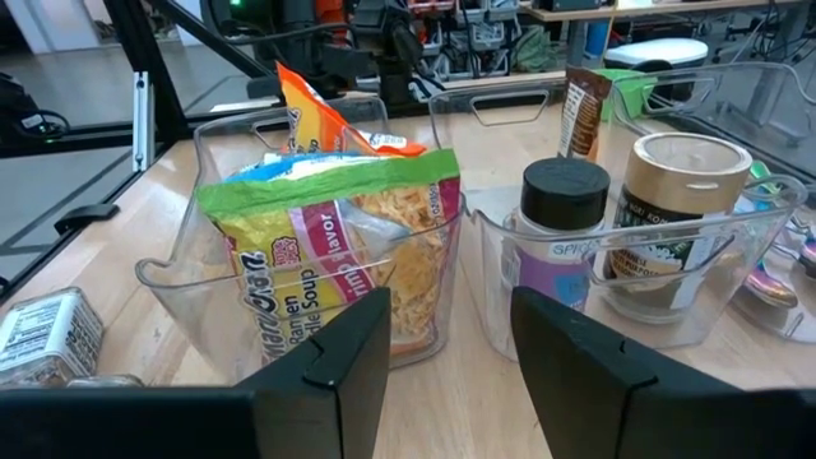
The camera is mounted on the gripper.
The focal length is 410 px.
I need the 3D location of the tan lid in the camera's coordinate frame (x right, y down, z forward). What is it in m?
(0.146, -0.033, 0.217)
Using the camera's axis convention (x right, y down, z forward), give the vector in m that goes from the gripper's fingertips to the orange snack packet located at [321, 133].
(-0.075, -0.090, 0.191)
